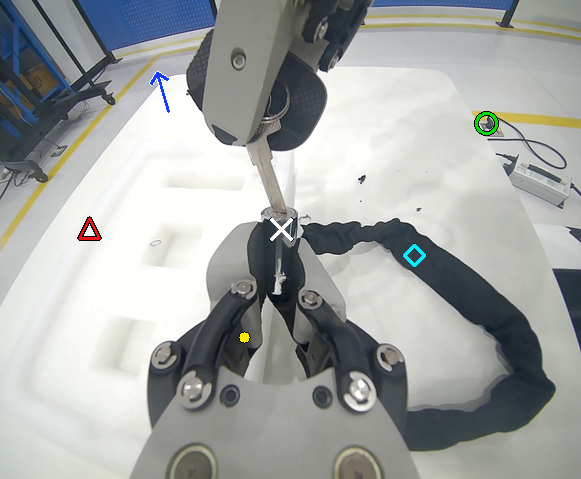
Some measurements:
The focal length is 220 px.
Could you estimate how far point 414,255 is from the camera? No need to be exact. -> Approximately 20 centimetres.
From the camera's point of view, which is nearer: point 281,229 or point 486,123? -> Point 281,229.
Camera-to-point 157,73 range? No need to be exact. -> Approximately 210 centimetres.
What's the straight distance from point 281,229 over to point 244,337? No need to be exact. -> Approximately 5 centimetres.
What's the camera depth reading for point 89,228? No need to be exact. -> Approximately 22 centimetres.
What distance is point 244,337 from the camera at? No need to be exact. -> Approximately 8 centimetres.
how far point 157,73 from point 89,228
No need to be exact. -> Approximately 274 centimetres.
